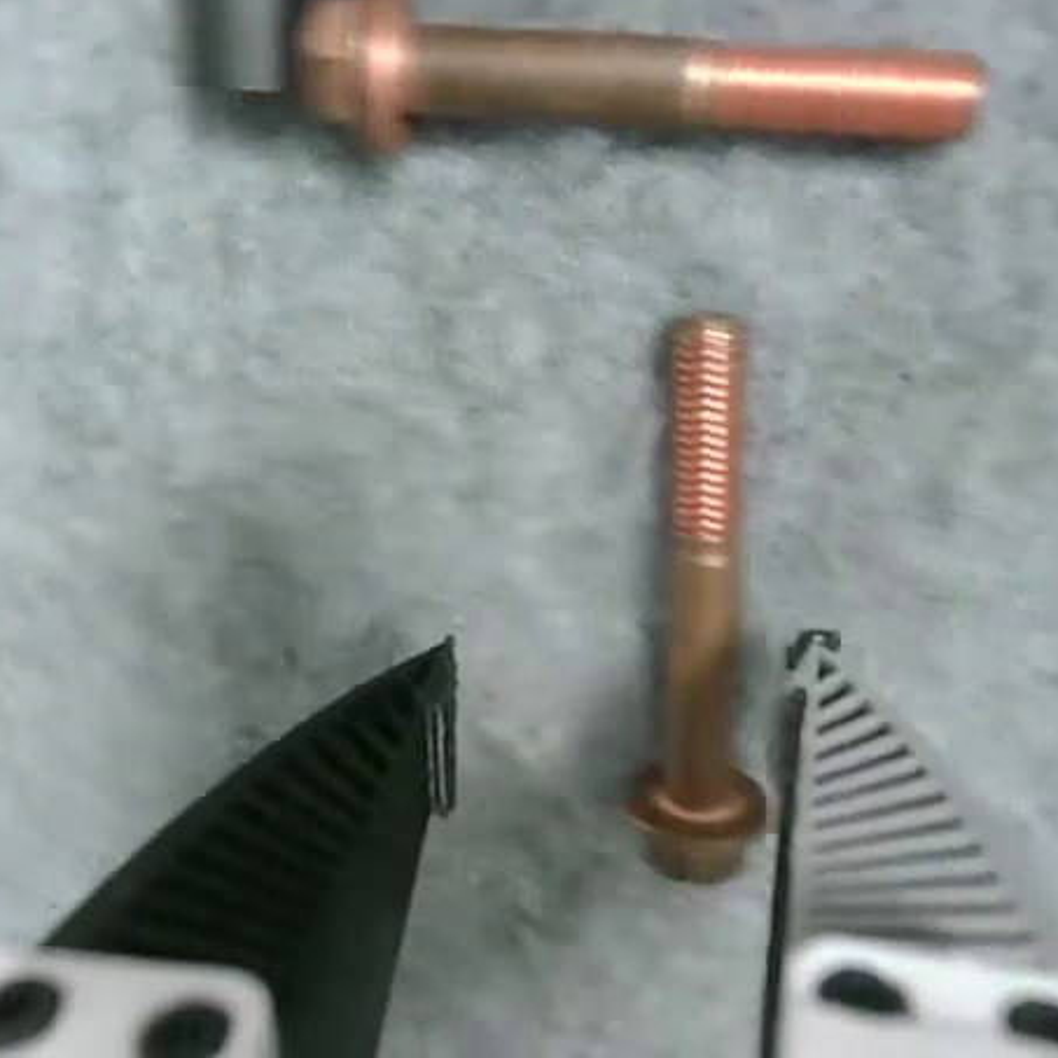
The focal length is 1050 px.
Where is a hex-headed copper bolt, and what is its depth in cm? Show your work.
Position in the image: (377, 71)
Endpoints: (300, 61), (979, 61)
Span in the image = 979 - 300 = 679 px
True span ≈ 7.3 cm
Depth = focal length * true span / span in the image = 1050 * 7.3 / 679 = 11.3 cm
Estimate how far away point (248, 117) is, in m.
0.141
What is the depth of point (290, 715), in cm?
17.5
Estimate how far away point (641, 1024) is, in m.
0.171
